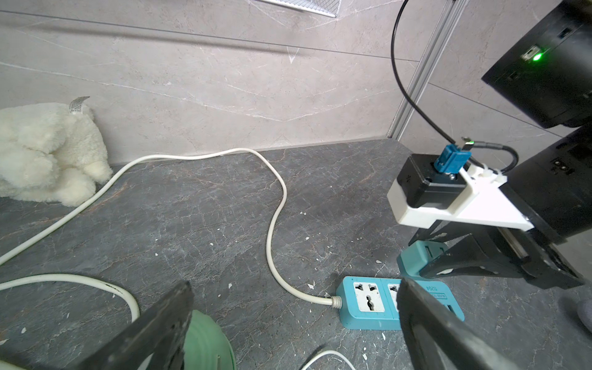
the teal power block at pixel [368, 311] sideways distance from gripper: 91 millimeters to the right
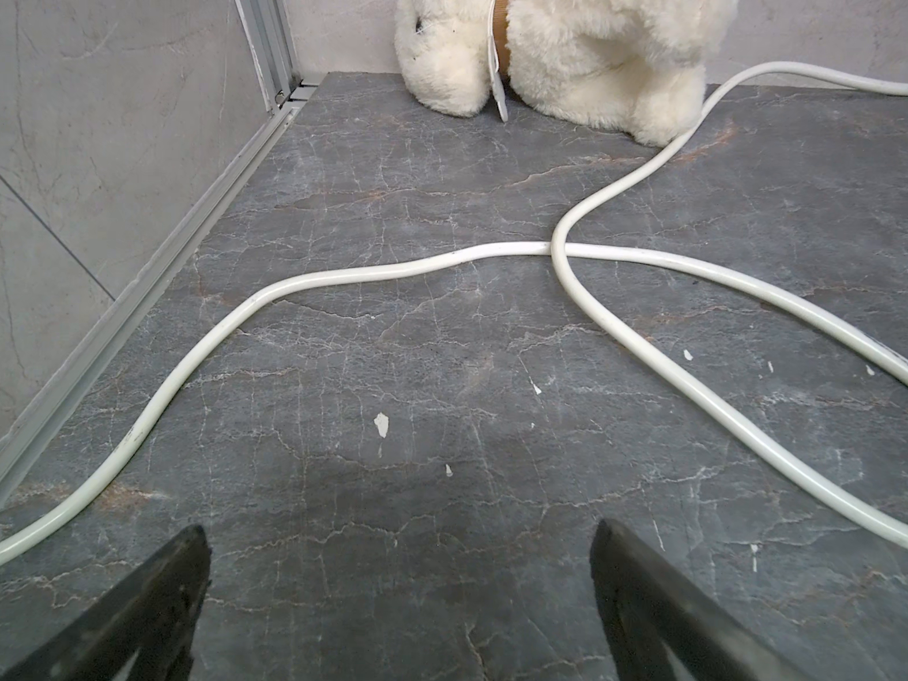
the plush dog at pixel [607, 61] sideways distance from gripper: 136 millimeters to the right
